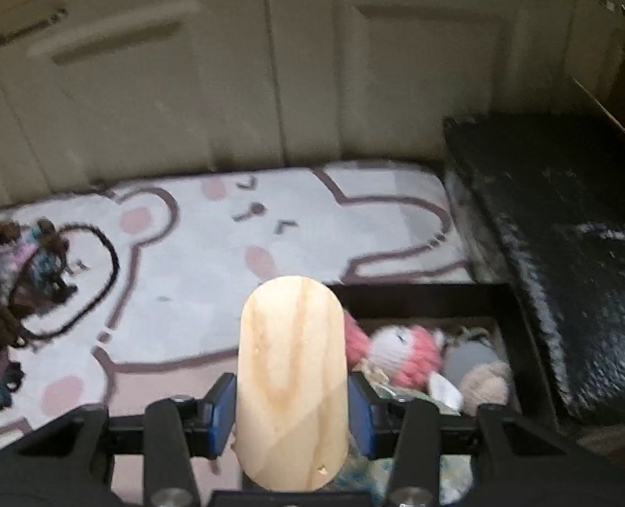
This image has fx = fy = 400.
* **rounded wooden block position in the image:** (x=292, y=378)
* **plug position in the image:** Not visible.
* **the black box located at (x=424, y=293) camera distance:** 305mm.
